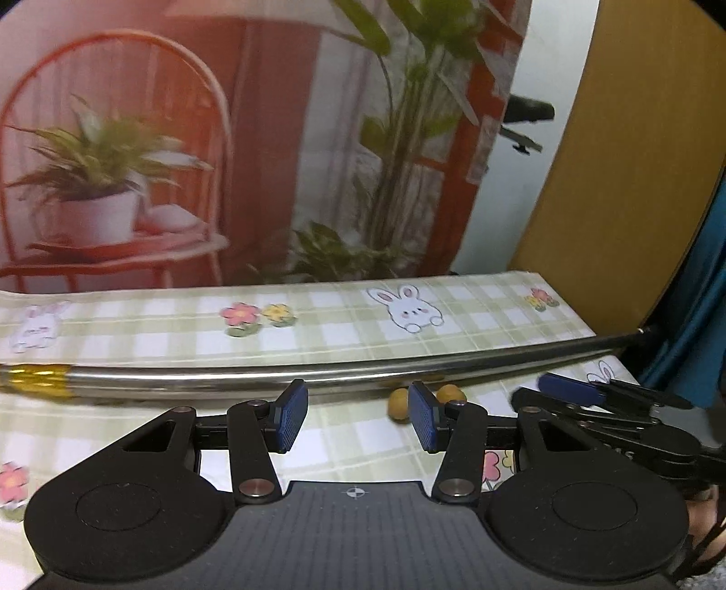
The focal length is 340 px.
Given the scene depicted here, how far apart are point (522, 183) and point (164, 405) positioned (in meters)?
1.048

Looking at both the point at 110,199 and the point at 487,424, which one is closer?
the point at 487,424

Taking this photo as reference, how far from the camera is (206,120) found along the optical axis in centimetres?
38.0

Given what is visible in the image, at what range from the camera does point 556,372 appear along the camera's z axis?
1.187 ft

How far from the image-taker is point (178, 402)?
0.806ft

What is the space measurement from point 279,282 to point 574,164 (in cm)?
56.2

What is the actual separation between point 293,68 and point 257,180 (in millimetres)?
178

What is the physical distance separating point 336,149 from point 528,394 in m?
0.428

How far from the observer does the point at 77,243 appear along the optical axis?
1.292 feet

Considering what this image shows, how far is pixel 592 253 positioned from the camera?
485mm

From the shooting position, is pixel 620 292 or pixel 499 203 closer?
pixel 620 292

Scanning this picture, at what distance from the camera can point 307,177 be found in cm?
50.0

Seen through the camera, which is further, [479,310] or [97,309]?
[479,310]

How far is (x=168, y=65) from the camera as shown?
30.2 cm

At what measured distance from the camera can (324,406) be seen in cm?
27.8

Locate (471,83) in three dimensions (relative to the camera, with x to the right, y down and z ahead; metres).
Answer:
(0.197, -0.386, 0.474)

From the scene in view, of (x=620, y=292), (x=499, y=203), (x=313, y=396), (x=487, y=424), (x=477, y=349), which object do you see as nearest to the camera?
(x=487, y=424)

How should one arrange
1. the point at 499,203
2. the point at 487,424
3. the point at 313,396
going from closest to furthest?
the point at 487,424
the point at 313,396
the point at 499,203

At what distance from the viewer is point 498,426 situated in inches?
3.36

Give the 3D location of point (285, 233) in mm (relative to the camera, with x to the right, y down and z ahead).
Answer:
(-120, -121, 551)

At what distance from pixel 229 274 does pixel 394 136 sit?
36.1 centimetres

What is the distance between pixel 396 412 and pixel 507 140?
2.614 feet

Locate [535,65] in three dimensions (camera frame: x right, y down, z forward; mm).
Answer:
(460, -625, 626)
